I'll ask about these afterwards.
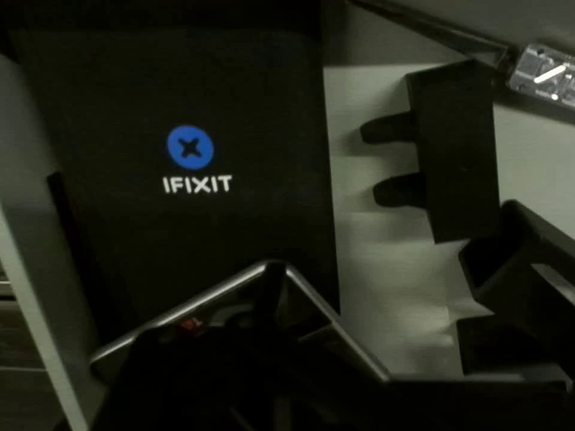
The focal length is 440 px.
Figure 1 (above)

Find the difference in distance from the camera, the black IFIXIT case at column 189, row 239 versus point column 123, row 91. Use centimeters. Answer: 3.6
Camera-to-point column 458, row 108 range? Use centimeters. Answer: 17.5
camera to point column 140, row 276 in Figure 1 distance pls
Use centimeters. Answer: 24.6
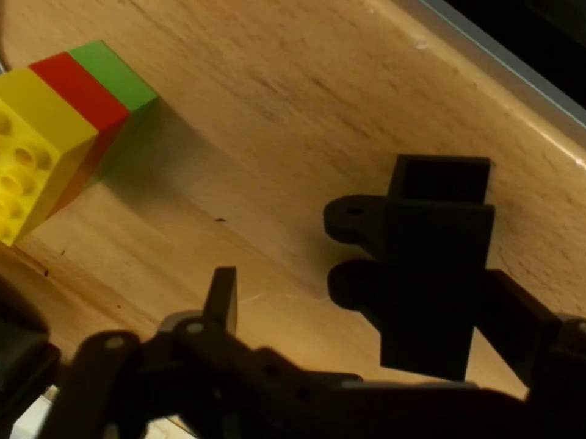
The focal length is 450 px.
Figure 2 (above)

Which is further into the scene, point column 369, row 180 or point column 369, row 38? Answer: point column 369, row 180
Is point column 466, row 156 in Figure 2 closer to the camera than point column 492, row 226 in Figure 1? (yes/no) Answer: yes
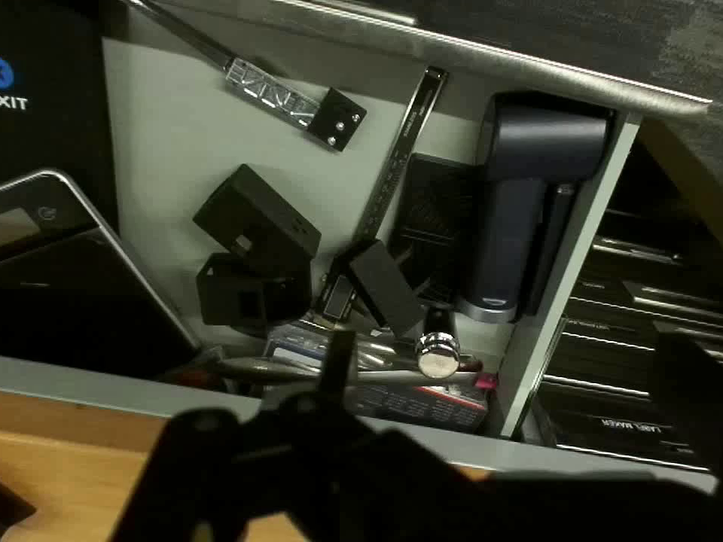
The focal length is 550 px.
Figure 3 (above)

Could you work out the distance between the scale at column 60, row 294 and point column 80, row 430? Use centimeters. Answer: 12.2
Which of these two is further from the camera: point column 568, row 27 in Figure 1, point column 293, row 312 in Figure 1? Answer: point column 293, row 312 in Figure 1
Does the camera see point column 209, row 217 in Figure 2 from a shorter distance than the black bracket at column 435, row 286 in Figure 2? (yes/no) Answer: no
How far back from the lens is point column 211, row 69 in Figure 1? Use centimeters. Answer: 18.5
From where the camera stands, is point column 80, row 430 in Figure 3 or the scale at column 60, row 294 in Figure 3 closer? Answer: point column 80, row 430 in Figure 3
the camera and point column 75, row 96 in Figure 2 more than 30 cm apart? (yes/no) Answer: no
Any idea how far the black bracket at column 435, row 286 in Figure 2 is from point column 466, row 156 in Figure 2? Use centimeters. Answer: 4.6
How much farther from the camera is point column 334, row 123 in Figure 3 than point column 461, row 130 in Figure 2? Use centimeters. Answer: 24.8
